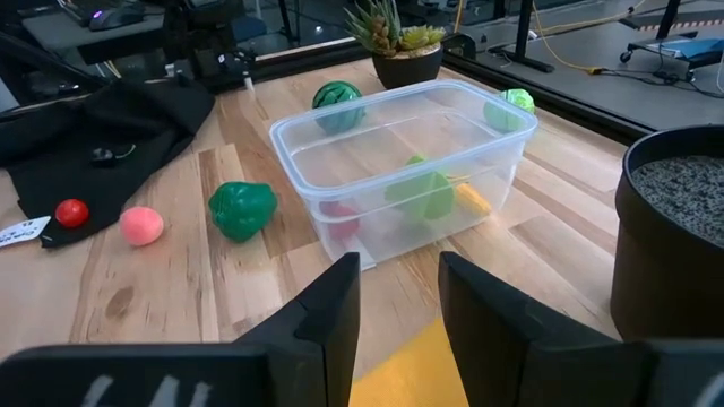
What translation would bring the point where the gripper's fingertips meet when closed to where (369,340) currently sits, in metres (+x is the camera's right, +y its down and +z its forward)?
(-0.009, 0.064, 0.116)

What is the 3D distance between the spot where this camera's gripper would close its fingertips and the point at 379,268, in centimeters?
16.5

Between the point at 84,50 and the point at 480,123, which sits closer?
the point at 480,123

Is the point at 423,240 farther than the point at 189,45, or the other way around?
the point at 189,45

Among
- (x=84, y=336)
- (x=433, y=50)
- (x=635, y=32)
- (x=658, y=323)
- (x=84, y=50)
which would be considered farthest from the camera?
(x=635, y=32)

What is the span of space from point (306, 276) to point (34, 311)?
0.20 meters

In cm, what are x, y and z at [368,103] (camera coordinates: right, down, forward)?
(0.1, -8.5, 31.1)

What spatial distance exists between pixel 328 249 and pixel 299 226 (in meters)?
0.07

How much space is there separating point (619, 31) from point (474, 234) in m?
3.96

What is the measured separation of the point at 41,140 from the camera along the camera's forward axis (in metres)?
0.48

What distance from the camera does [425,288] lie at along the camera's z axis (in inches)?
9.96

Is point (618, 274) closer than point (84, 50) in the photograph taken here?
Yes

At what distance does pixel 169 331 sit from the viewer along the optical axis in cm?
24.4

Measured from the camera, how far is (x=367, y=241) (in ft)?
0.83

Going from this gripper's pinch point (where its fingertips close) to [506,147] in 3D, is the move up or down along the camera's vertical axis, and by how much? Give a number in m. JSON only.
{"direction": "up", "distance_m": 0.057}

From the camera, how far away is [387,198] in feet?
0.75

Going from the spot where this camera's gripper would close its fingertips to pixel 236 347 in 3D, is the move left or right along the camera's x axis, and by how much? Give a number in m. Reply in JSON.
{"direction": "left", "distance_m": 0.023}

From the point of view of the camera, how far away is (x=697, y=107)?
6.972 ft

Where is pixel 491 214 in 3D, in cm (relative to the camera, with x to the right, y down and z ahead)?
(10.1, 0.7, 29.8)

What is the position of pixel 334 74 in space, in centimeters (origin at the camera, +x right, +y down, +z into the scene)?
(-5.7, -23.2, 65.3)

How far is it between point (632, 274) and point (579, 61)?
3.16m

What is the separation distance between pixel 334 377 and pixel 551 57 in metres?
3.42

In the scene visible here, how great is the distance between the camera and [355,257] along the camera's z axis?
10.3 cm

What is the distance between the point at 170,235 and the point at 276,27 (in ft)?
10.69

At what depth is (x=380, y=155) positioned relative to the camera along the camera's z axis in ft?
1.17

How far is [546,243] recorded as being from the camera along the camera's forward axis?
277 mm

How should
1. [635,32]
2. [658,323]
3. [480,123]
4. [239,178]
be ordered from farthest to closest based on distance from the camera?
[635,32] > [239,178] > [480,123] > [658,323]
